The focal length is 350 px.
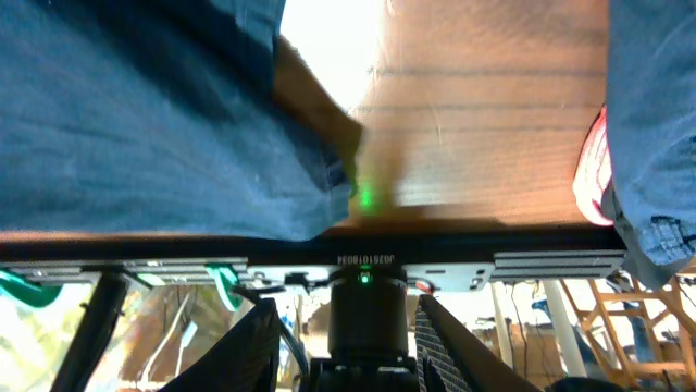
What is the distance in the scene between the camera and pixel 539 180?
0.728ft

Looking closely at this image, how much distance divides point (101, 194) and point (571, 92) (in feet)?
0.850

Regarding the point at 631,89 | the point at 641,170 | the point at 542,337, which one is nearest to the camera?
the point at 631,89

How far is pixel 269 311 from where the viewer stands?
0.090 meters

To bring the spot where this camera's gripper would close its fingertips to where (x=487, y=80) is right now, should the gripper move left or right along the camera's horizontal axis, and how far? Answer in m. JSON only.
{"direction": "right", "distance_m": 0.066}

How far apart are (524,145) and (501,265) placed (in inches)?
4.66

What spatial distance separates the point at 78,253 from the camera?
0.325 metres

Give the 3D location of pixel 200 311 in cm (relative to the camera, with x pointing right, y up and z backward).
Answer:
(-55.1, -45.0, -134.6)

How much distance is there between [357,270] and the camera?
0.914ft

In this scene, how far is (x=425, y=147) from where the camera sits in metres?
0.202

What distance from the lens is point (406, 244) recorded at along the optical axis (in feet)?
0.934

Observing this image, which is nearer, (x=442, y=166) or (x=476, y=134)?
(x=476, y=134)

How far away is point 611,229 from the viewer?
0.262m

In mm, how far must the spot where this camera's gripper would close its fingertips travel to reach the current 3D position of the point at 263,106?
108

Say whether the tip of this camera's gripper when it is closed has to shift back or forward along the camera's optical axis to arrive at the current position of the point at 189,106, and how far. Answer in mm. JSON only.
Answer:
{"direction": "forward", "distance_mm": 58}

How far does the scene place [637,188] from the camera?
18.8 cm

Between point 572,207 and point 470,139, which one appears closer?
point 470,139

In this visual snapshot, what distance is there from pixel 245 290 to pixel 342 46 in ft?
0.805

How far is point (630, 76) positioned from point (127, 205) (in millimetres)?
265

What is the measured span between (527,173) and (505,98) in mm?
68

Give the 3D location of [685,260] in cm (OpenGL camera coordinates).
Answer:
(22.2, -4.3, -22.8)

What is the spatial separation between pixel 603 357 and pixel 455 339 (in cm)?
171.9

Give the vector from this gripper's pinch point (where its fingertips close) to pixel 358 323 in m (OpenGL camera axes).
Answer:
(0.010, -0.061, -0.166)

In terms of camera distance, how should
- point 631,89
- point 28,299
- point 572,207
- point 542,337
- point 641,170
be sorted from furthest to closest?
point 542,337
point 28,299
point 572,207
point 641,170
point 631,89

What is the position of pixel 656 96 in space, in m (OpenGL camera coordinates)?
(0.129, 0.041, -0.145)

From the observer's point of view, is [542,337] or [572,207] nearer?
[572,207]

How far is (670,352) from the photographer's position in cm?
154.3
